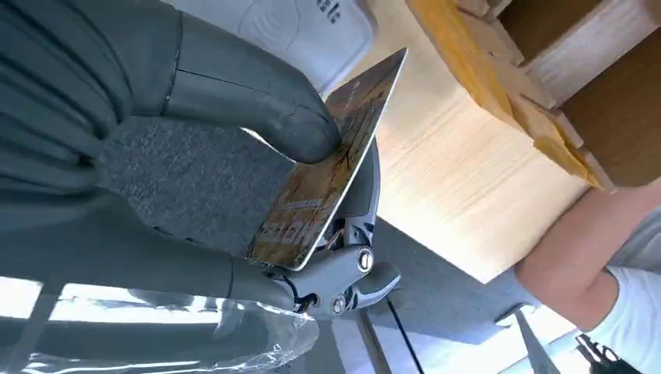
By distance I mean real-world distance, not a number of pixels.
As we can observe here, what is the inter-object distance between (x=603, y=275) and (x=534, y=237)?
14.7 centimetres

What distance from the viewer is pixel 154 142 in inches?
39.87

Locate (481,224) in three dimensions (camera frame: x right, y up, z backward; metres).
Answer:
(0.183, -0.044, -0.410)

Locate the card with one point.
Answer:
[335,172]

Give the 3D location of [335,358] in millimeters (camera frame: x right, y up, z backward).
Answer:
(17, -593, -1178)

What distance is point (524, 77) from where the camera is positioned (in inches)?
5.47

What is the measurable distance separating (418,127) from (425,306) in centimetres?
252.4

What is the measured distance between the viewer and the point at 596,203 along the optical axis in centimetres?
42.7

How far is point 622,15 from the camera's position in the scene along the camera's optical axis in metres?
0.164

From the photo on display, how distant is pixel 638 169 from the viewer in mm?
153

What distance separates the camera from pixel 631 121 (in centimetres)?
15.7

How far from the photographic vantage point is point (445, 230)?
0.393 m

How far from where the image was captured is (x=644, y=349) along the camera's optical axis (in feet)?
1.693

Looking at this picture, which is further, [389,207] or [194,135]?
[194,135]

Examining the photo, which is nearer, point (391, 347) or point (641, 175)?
point (641, 175)

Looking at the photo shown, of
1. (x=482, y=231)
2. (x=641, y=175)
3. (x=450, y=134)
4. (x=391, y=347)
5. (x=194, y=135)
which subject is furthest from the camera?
(x=391, y=347)

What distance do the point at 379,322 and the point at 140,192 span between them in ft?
6.376
